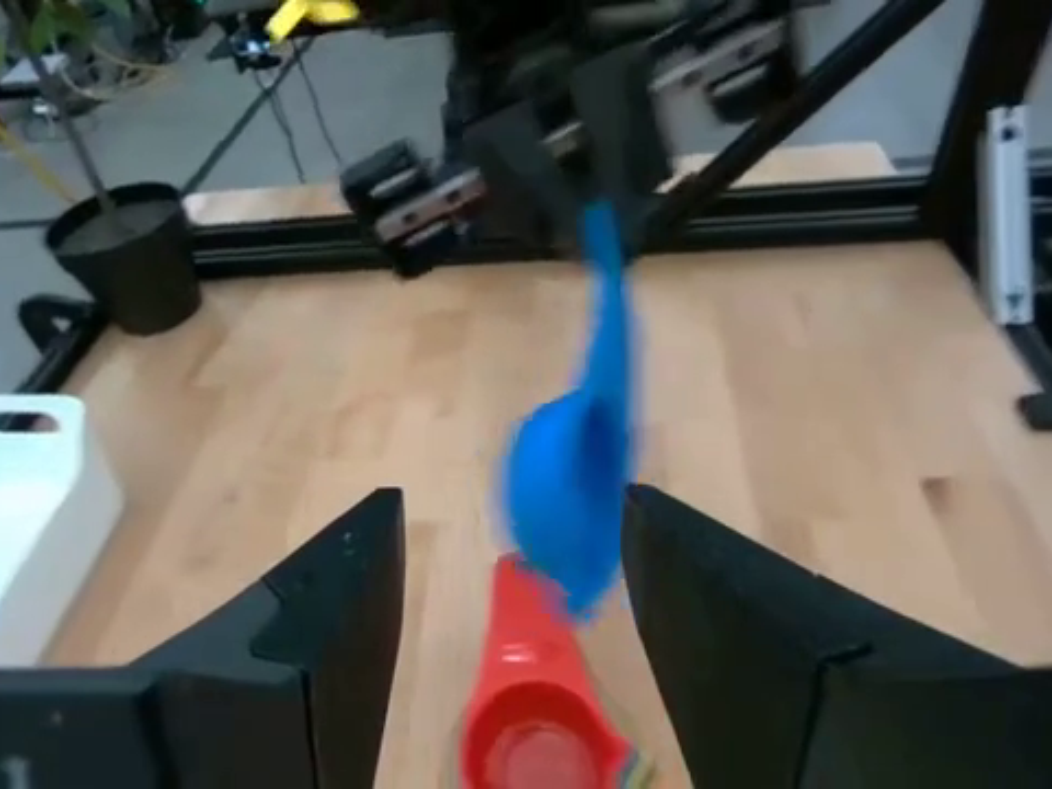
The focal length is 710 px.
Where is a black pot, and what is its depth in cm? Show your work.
Position in the image: (126, 250)
Edges: (112, 218), (150, 333)
Apparent size = √((150 − 112)² + (333 − 218)²) = 121 px
Real size ≈ 10.3 cm
Distance from the camera = focal length × real size ÷ apparent size = 710 × 10.3 ÷ 121 = 60.4 cm
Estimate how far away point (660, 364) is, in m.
0.519
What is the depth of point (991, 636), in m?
0.343
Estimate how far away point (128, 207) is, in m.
0.632
